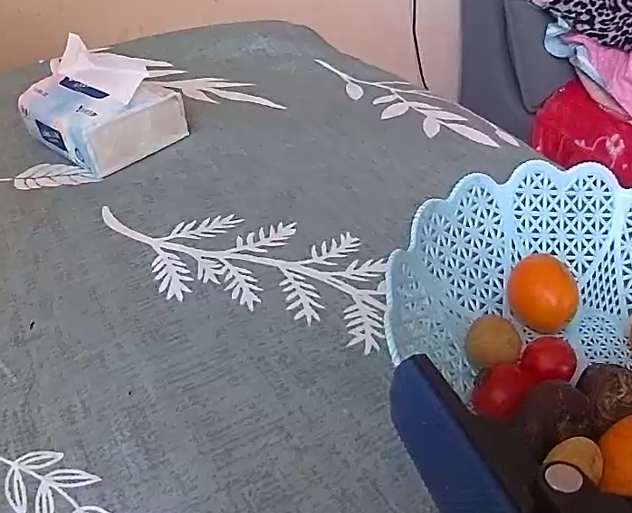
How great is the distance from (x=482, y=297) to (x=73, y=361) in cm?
21.2

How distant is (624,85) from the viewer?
47.79 inches

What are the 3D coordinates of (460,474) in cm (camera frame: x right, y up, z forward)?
(2.6, -3.7, 8.9)

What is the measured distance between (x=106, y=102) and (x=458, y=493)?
0.381 m

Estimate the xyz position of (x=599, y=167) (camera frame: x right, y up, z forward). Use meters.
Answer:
(0.166, 0.045, 0.288)

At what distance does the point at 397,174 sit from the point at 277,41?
279mm

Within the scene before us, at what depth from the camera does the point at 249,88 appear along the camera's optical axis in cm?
51.5

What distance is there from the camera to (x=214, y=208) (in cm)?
36.4

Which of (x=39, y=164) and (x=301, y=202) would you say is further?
(x=39, y=164)

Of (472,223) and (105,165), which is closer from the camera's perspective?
(472,223)

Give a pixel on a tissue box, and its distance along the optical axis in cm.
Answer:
[104, 125], 37.3 cm

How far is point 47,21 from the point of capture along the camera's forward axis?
1003 mm

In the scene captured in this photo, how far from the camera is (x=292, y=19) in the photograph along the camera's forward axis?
4.271 feet

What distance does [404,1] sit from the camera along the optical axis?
4.752 ft

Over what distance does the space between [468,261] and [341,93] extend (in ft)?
0.885

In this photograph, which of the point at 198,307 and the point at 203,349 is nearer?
the point at 203,349

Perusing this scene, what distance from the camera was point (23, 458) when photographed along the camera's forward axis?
21.1 centimetres

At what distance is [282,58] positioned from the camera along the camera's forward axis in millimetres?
564
